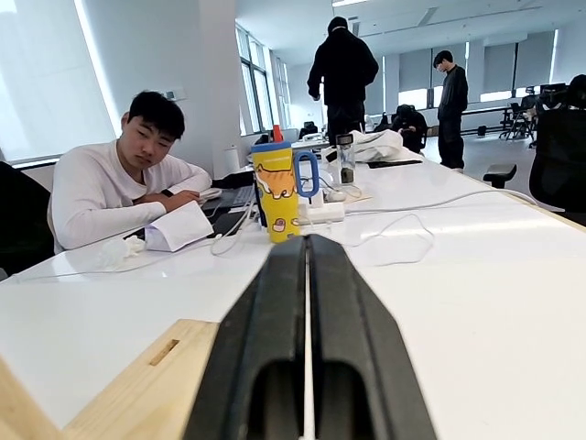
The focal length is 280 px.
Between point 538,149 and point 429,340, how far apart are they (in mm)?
1361

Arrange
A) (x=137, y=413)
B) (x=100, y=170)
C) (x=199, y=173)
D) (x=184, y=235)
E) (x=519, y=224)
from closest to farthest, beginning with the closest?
(x=137, y=413) → (x=519, y=224) → (x=184, y=235) → (x=100, y=170) → (x=199, y=173)

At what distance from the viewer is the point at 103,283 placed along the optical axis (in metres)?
0.535

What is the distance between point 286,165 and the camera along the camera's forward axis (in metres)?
0.548

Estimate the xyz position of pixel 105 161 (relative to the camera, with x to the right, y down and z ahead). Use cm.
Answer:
(-66.8, -24.7, 96.8)

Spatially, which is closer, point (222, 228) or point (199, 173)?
point (222, 228)

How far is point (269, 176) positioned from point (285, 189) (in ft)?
0.132

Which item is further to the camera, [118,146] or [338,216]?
[118,146]

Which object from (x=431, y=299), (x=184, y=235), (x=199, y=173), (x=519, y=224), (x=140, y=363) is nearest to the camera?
(x=140, y=363)

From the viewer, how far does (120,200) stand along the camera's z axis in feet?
3.302

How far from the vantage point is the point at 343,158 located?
3.407ft

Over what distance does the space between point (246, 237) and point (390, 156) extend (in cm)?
102.3

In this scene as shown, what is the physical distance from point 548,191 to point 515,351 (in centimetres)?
121.4

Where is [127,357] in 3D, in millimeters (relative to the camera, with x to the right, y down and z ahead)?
(-203, 148, 331)

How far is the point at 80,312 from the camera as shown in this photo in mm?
446

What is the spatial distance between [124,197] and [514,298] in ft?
3.771

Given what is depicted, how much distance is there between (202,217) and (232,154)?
0.923m

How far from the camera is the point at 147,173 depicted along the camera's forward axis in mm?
1131

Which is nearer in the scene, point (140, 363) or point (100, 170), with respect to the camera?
point (140, 363)

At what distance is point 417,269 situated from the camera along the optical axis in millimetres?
428

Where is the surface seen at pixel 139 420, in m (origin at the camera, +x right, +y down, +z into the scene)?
(-0.125, 0.148, 0.219)

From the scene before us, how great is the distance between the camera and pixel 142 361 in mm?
282

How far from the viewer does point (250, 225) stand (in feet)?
2.470
